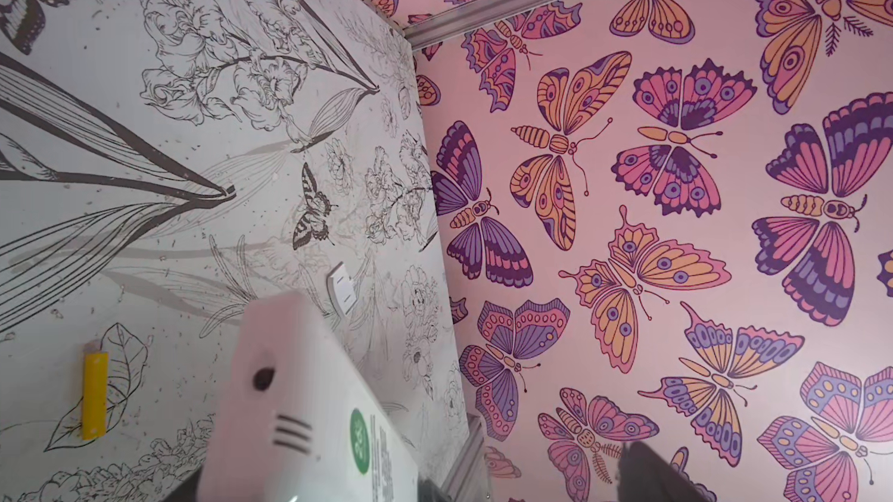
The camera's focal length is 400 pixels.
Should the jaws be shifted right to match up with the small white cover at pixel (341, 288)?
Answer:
No
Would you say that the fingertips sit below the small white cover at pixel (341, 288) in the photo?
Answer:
Yes.
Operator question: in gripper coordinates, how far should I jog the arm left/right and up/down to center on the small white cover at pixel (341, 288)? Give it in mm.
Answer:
You'd move 101 mm left and 165 mm down.
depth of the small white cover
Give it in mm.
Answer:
Looks like 452 mm.
